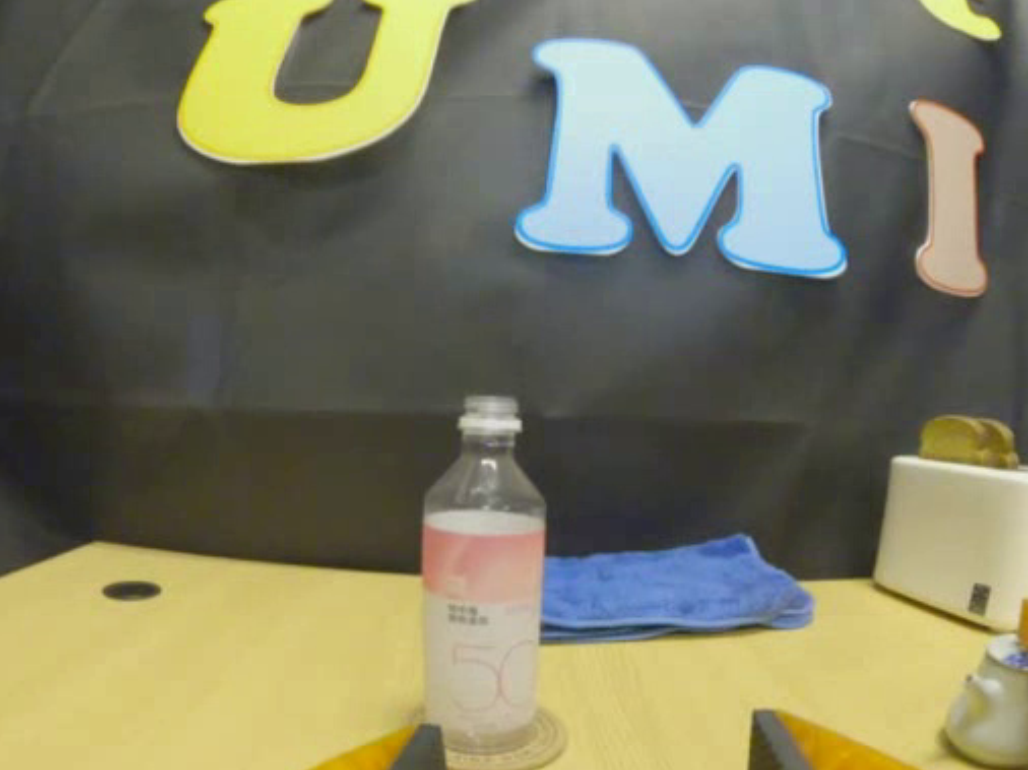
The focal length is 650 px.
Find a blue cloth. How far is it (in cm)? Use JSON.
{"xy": [618, 596], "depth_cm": 56.9}
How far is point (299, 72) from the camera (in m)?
0.589
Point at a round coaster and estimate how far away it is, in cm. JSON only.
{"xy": [482, 764], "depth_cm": 30.4}
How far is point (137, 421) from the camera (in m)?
0.584
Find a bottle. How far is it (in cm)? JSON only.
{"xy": [482, 504], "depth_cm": 31.4}
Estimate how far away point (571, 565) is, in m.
0.643
